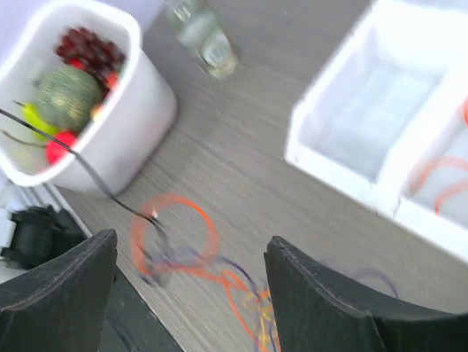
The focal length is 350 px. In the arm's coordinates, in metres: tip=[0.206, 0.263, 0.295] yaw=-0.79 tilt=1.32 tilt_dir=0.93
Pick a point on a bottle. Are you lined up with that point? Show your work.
Bottle: pixel (199, 26)
Where the gripper would land if it went straight down: (323, 304)
Offset right in the image ≈ -0.094 m
Offset up in the image ≈ 0.359 m
Image right, in the arm's axes = (cos(yaw), sin(yaw)) = (cos(-0.79), sin(-0.79)) = (0.704, -0.710)
Image up, in the arm's axes = (-sin(yaw), cos(yaw)) = (0.710, 0.704)
Move = offset right × image right + offset up × image up = -0.094 × (0.704, -0.710) + 0.359 × (0.710, 0.704) = (0.189, 0.319) m
Goal = tip + move = (0.206, 0.263) + (0.189, 0.319) = (0.395, 0.582) m
Length of the move = √(0.189² + 0.319²) = 0.371 m
Lined up (within 0.02 m)? 0.371 ≥ 0.02, so no
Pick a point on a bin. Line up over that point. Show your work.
Bin: pixel (134, 119)
Where the gripper would land if it went straight down: (323, 304)
Offset right in the image ≈ -0.209 m
Offset up in the image ≈ 0.255 m
Image right, in the arm's axes = (cos(yaw), sin(yaw)) = (cos(-0.79), sin(-0.79)) = (0.704, -0.710)
Image up, in the arm's axes = (-sin(yaw), cos(yaw)) = (0.710, 0.704)
Move = offset right × image right + offset up × image up = -0.209 × (0.704, -0.710) + 0.255 × (0.710, 0.704) = (0.034, 0.328) m
Goal = tip + move = (0.206, 0.263) + (0.034, 0.328) = (0.240, 0.591) m
Length of the move = √(0.034² + 0.328²) = 0.330 m
Lined up already (within 0.02 m)? 0.330 ≥ 0.02, so no
